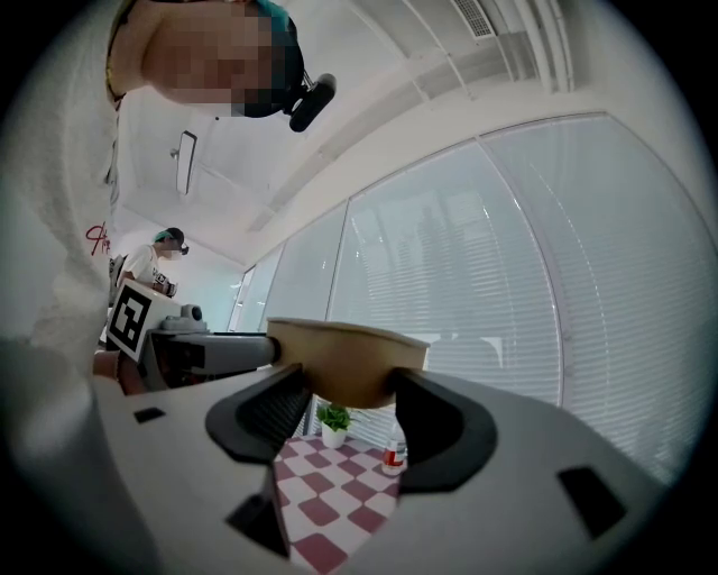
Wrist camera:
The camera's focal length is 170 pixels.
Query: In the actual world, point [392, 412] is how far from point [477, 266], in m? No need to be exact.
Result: Estimated: 0.68 m.
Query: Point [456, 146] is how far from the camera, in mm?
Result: 817 mm from the camera.
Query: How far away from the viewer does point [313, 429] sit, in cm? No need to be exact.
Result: Roughly 77 cm from the viewpoint.
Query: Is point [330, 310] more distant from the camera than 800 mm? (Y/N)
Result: Y.
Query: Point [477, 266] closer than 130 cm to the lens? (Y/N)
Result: Y.
